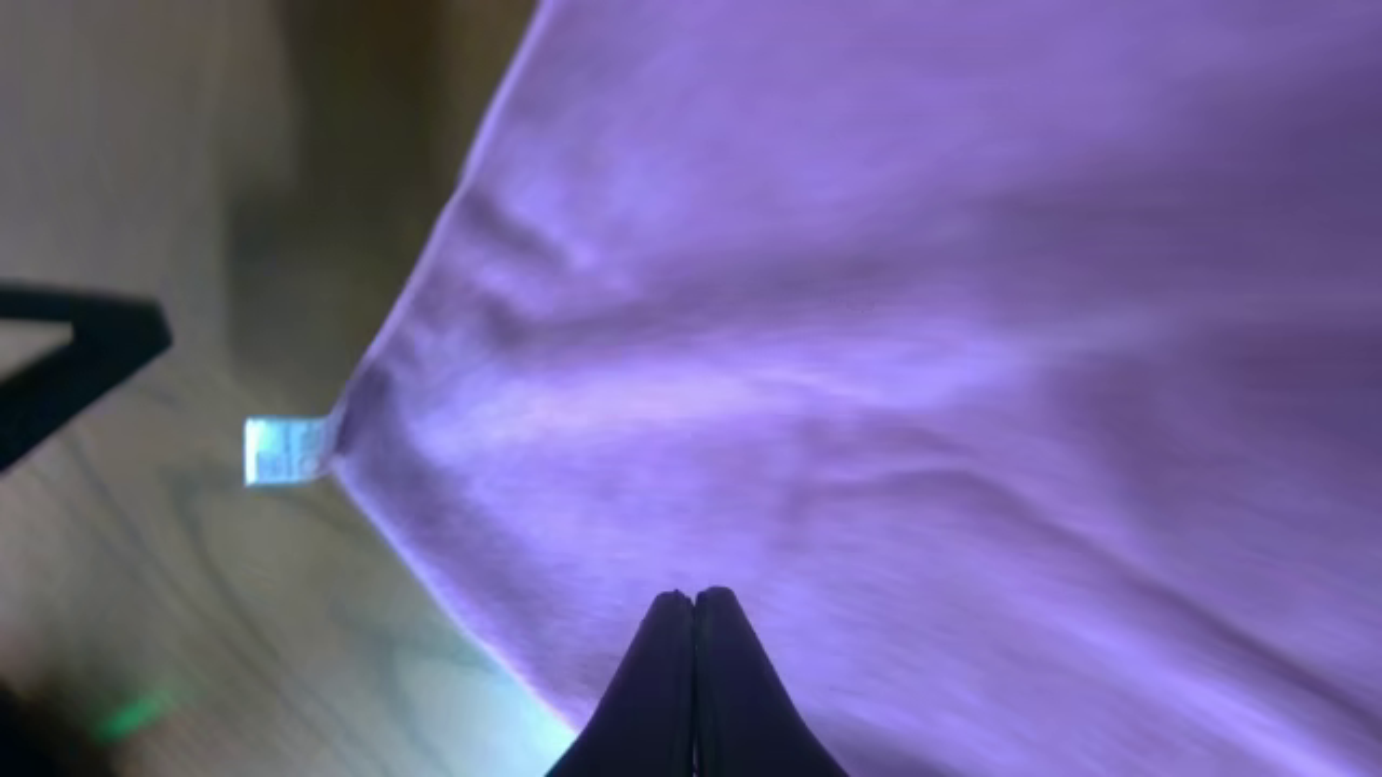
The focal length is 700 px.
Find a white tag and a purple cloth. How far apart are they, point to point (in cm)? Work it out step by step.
White tag: at (290, 443), depth ≈ 25.4 cm
Purple cloth: at (879, 337), depth ≈ 18.3 cm
Offset in the image plane ≈ 19.8 cm
Depth offset = 25.4 − 18.3 = 7.1 cm
Distance = √(offset in the image plane² + depth offset²) = √(19.8² + 7.1²) = 21.0 cm
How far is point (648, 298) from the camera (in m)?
0.204
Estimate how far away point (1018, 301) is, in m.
0.172
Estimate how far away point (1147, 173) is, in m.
0.160
